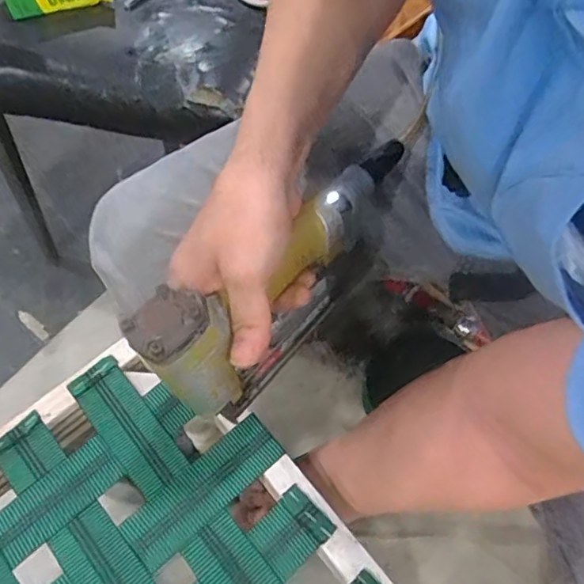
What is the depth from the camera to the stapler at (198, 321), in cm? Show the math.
Edge pixels: (153, 372), (403, 145)
Actual size parallel to the image plane ≈ 25.2 cm
Apparent size = sqrt((403 - 153)^2 + (372 - 145)^2) = 338 px
Focal length ≈ 580 px
Distance = focal length * actual size / apparent size = 580 * 25.2 / 338 = 43.2 cm
